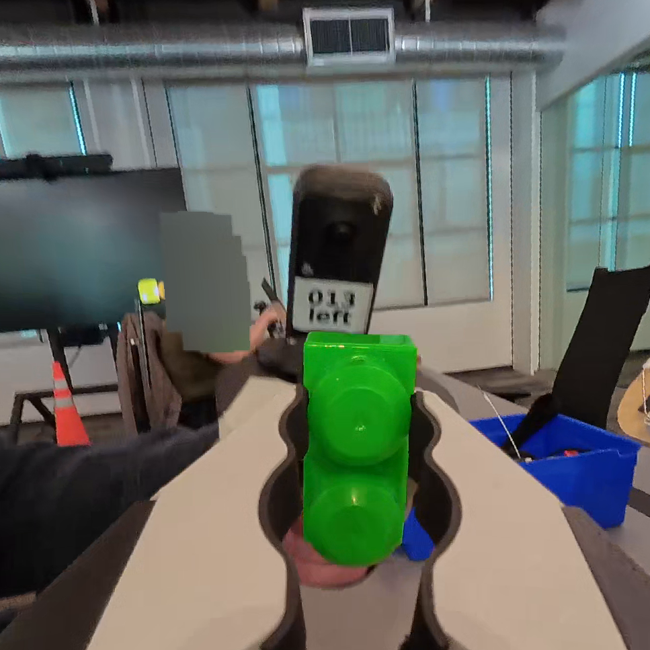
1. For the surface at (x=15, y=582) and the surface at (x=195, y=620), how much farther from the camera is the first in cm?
30.3 cm, approximately.
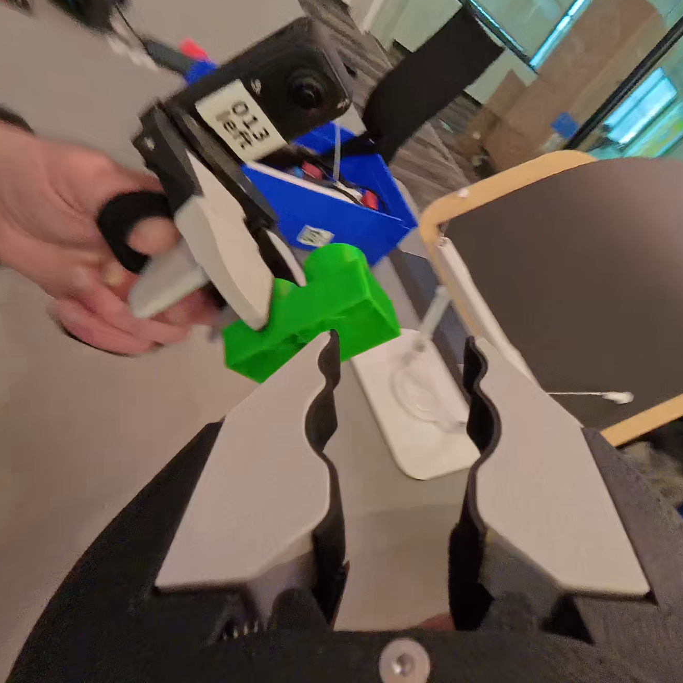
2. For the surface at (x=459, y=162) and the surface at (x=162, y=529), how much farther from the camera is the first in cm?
394.7 cm, approximately.
